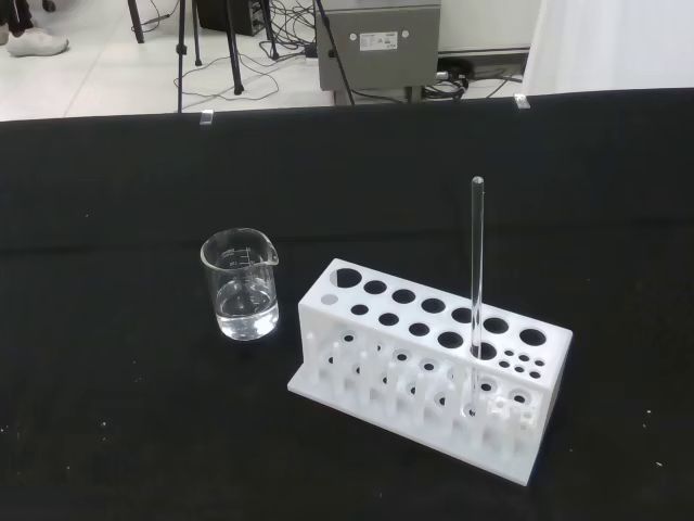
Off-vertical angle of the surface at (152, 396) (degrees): 90
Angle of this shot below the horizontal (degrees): 40
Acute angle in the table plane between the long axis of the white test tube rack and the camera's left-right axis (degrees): 29
